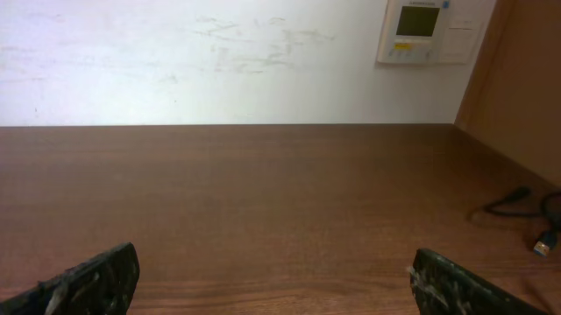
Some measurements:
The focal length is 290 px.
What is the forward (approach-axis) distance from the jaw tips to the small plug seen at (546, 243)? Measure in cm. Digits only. 19.7
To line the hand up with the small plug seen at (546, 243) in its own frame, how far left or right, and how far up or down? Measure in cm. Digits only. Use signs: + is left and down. (-32.3, 16.6)
